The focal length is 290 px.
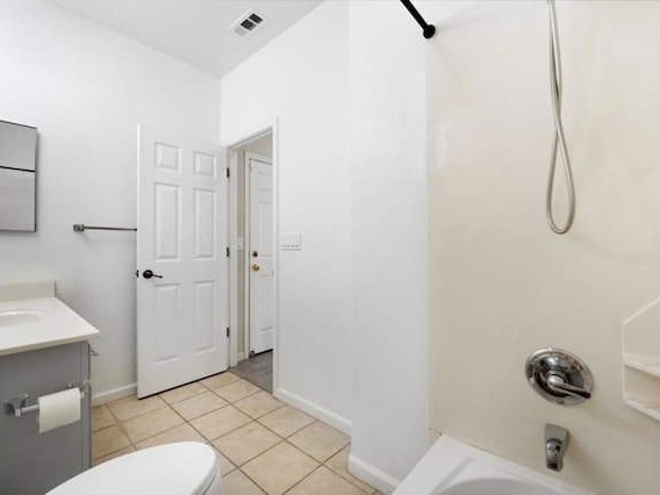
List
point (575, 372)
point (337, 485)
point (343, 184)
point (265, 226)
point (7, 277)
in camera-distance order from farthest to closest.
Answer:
point (265, 226), point (343, 184), point (337, 485), point (575, 372), point (7, 277)

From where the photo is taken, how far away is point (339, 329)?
1728mm

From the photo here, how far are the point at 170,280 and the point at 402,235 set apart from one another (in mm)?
1697

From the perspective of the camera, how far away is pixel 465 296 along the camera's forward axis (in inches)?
35.0

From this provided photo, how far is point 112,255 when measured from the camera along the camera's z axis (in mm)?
900

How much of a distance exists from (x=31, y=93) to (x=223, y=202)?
61.1 inches

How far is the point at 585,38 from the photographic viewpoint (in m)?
0.71

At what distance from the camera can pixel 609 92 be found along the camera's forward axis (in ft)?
2.23

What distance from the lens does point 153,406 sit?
5.10 ft

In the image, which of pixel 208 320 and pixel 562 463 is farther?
pixel 208 320

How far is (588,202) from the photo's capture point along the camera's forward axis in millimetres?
707

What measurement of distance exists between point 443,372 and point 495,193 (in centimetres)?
59

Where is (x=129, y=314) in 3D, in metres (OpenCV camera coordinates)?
(-0.70, 0.23, 1.01)

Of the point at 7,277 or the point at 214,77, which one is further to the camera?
the point at 214,77

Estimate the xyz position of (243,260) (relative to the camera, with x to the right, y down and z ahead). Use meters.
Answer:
(-0.84, 0.13, 2.78)

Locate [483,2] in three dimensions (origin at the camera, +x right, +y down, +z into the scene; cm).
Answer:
(47, -74, 86)

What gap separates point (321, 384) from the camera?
1.82 metres

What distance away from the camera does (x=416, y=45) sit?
1.13m

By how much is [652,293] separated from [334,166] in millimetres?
1457

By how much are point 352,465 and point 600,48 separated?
173 centimetres

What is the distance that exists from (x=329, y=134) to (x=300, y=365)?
153 centimetres

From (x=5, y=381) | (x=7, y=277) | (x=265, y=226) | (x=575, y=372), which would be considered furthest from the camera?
(x=265, y=226)

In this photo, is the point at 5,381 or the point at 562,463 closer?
the point at 5,381
